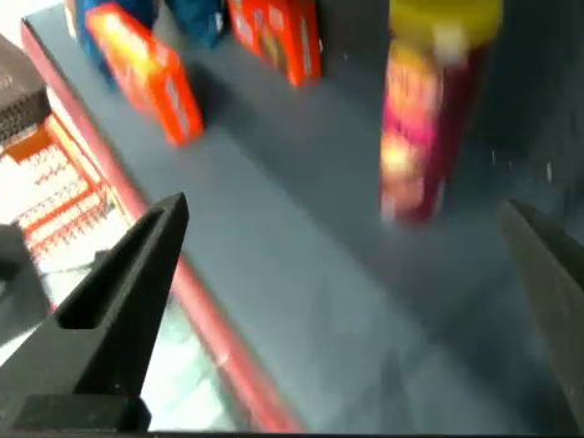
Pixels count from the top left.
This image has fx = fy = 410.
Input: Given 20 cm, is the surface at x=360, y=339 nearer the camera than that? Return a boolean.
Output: false
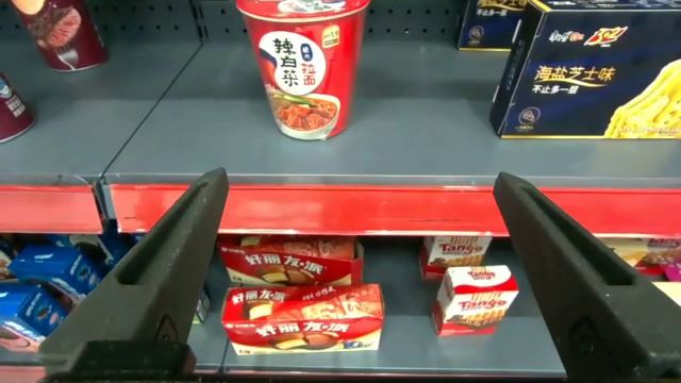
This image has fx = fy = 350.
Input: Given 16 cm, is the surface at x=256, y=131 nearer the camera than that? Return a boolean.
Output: false
